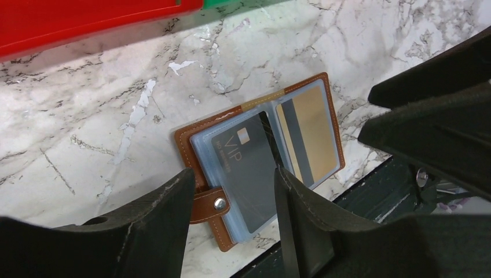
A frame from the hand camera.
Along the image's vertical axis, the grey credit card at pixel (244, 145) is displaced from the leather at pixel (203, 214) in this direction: up.
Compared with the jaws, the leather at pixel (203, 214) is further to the left in the image.
